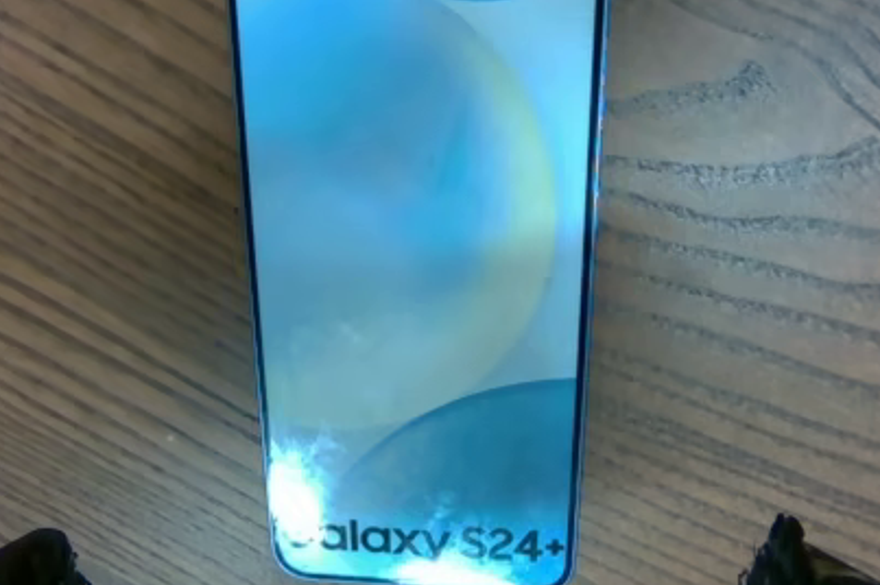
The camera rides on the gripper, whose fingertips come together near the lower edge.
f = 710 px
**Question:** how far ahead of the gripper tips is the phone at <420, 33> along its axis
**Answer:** About 80 millimeters along the axis.

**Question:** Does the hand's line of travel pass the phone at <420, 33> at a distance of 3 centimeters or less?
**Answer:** no

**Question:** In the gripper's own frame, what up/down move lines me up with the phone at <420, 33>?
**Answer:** Shift 62 millimeters up.

